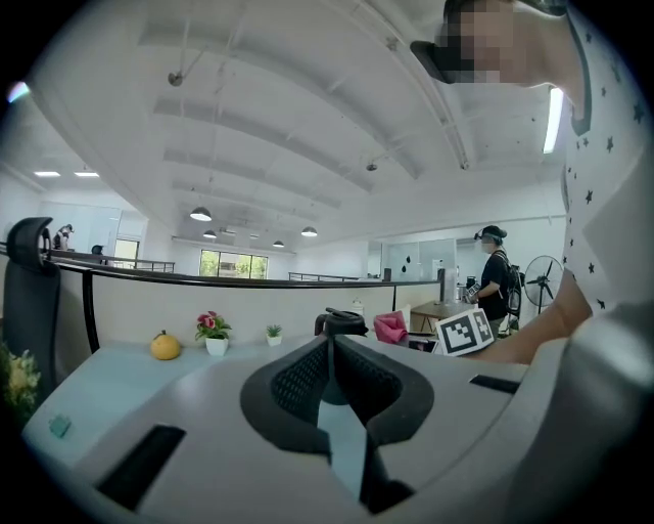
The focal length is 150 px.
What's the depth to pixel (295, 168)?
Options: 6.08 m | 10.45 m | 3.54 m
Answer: 3.54 m
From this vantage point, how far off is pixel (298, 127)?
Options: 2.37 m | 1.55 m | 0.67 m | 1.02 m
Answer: 2.37 m
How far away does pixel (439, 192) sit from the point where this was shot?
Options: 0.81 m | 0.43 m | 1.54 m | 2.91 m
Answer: 2.91 m
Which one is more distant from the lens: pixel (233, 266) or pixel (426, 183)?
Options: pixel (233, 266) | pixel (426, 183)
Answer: pixel (233, 266)
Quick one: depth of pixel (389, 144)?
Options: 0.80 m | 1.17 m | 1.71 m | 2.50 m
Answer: 2.50 m
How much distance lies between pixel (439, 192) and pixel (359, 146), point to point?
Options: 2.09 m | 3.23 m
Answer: 2.09 m
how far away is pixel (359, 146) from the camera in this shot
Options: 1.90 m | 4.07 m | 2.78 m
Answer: 2.78 m
